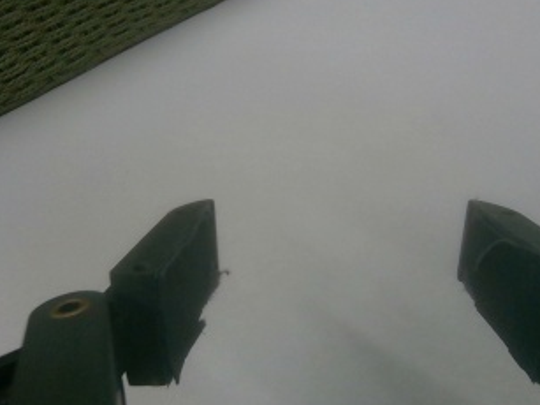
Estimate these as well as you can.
Q1. The spot at pixel 488,113 is how far from the camera? [millimeters] No need to be exact.
A1. ~222 mm

Q2. Tell me the distance from the viewpoint to the spot at pixel 284,134. [millimeters] No need to be exact.
A2. ~246 mm

Q3. What's the as-the-crow-flies distance from the spot at pixel 488,113 to the spot at pixel 29,41? [millimeters] No need to be exact.
A3. ~354 mm

Q4. Depth reading at the spot at pixel 29,41? [millimeters] No need to be exact.
A4. ~328 mm

Q5. which is nearer, the spot at pixel 176,312 or the spot at pixel 88,159
A5. the spot at pixel 176,312

Q6. I'd like to know which is nearer the camera: the spot at pixel 182,273 or the spot at pixel 445,351.
A6. the spot at pixel 182,273

